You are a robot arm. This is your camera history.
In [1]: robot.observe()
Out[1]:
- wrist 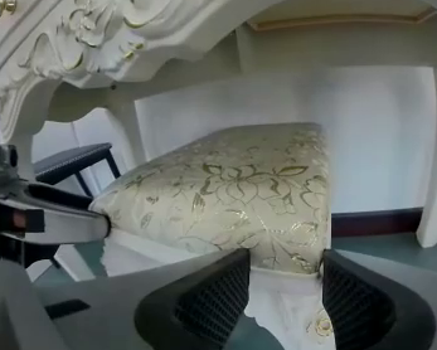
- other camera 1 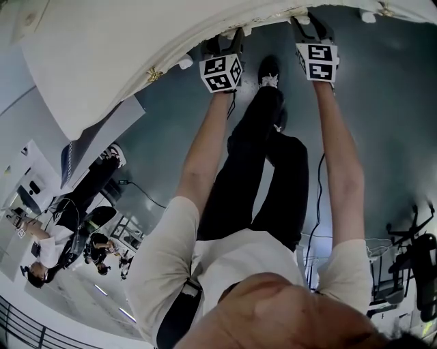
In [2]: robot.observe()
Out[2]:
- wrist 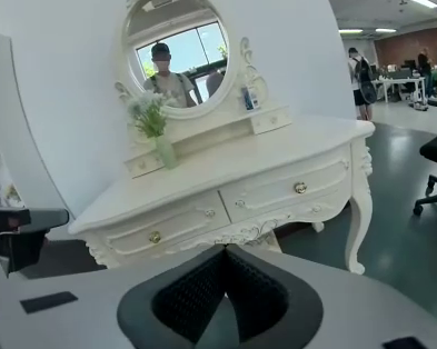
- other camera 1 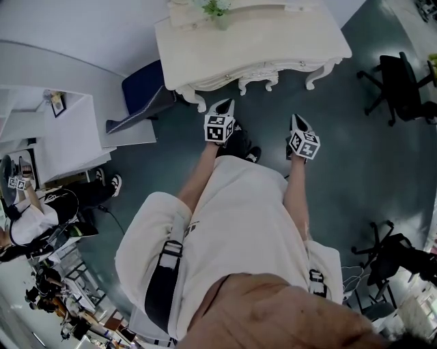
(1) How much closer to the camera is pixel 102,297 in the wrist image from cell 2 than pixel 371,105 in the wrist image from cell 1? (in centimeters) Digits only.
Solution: 29.5
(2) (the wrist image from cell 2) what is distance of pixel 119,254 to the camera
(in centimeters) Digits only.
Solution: 44.5
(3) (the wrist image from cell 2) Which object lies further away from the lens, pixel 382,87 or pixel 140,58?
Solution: pixel 382,87
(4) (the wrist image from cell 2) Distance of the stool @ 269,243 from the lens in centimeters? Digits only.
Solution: 57.2
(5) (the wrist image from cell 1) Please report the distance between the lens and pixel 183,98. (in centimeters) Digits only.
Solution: 57.5
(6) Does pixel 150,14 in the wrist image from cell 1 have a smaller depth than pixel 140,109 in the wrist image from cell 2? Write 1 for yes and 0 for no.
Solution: 1
